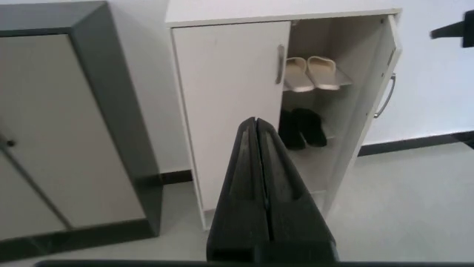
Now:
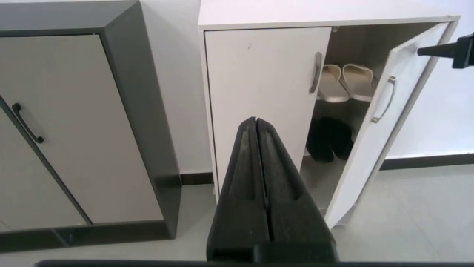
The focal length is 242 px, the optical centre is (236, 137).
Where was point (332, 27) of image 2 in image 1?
[291, 21]
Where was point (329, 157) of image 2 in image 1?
[301, 145]
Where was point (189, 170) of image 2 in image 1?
[169, 169]
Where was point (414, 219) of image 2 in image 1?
[384, 199]
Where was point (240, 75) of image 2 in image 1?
[209, 69]
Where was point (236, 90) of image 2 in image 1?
[206, 84]
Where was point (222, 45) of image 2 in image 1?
[190, 41]
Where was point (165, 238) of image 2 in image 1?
[148, 236]
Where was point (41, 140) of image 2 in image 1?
[12, 144]
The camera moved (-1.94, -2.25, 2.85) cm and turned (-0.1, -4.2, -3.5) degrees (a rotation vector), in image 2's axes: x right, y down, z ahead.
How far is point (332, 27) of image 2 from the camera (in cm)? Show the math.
Same point in image 1: (291, 21)
Lens distortion: small
Corrected for the turn = (291, 21) rotated by (0.1, 4.2, 3.5) degrees = (317, 22)
Parallax in x = 317 - 332 = -15 px
Pixels from centre = 317 - 236 = 81 px
Depth = (focal length * move right - pixels from centre * move ahead) / parallax = (242 * (-1.94) - 81 * 2.85) / (-15) = (-469.48 - 230.85) / (-15) = -700.33 / (-15) = 46.7 cm
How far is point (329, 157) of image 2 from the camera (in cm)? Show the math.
Same point in image 1: (301, 145)
Lens distortion: small
Corrected for the turn = (301, 145) rotated by (0.1, 4.2, 3.5) degrees = (320, 149)
Parallax in x = 320 - 329 = -9 px, too small to triangulate
Estimated depth: about 70.8 cm
